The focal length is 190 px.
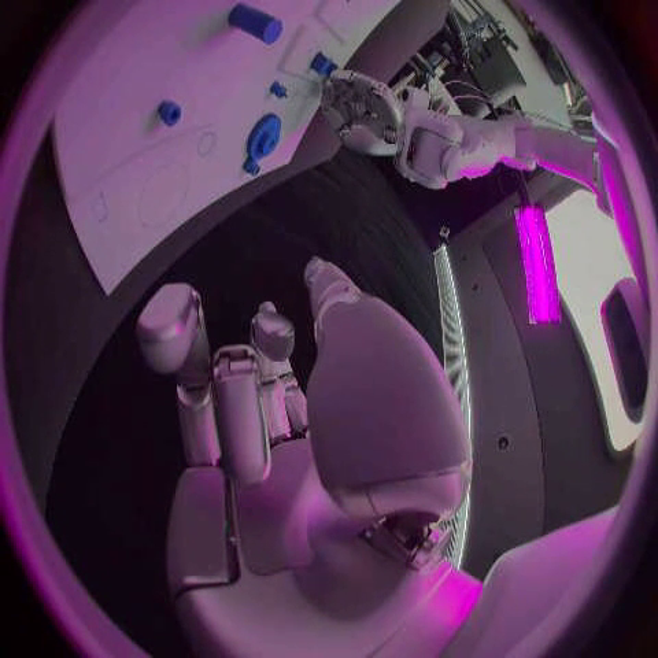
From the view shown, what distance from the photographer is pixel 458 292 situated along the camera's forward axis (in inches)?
78.84

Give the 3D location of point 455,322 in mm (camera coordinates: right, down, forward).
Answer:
(1549, -45, 1879)

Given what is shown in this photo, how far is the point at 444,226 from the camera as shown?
7.806 feet

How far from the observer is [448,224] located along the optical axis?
234.0 centimetres

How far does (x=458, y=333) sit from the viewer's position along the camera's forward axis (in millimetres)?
1790

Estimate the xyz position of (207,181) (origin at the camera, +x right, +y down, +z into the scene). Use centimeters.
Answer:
(-14.9, -14.8, 17.9)

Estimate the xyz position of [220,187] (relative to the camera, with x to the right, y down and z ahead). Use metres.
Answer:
(-0.151, -0.161, 0.211)

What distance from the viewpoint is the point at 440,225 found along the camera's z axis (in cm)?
238.5

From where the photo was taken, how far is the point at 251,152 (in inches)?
7.96

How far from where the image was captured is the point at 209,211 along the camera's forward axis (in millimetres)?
248

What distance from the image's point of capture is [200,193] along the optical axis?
0.182 meters

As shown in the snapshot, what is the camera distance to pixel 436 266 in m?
2.493
